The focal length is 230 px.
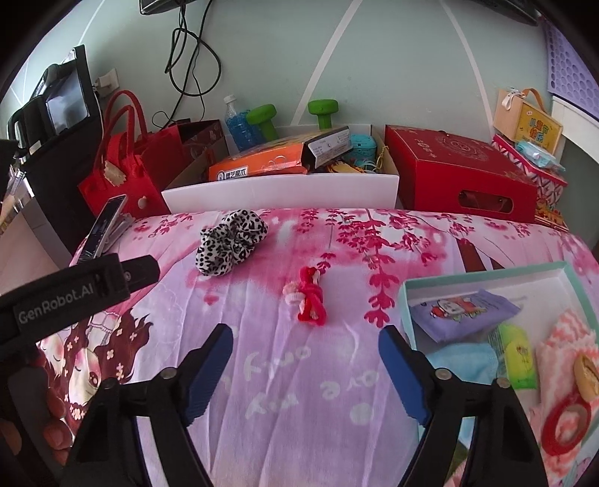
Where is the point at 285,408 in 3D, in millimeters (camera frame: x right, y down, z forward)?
(-14, 113, 156)

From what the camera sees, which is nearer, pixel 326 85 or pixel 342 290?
pixel 342 290

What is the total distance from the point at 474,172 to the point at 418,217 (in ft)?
0.598

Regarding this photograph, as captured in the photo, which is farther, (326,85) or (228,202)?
(326,85)

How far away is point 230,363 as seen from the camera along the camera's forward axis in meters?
0.185

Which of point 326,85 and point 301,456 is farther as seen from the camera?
point 326,85

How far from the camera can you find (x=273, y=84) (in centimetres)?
45.3

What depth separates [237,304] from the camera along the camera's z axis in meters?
0.226

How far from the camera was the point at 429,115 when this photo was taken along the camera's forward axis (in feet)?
1.478

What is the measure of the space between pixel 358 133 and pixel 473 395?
1.998 ft

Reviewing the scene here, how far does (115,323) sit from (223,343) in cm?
24.1

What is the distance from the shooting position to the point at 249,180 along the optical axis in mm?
333

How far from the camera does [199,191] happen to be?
13.90 inches

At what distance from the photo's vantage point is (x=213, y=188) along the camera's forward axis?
347mm

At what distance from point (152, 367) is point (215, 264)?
13.2 cm

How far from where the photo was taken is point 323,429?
14.2 centimetres

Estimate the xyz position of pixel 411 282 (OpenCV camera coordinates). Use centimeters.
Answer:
(9.7, 1.6, 19.0)

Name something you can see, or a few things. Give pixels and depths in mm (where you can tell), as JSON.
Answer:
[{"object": "teal-rimmed box", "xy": [483, 276], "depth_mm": 186}, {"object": "pink-white zigzag cloth", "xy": [569, 333]}, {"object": "small red hair tie", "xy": [309, 298]}, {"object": "purple tissue pack", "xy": [462, 311], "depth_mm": 153}, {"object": "light blue cloth", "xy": [466, 362], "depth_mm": 117}, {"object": "red carton", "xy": [464, 172], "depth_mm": 315}]
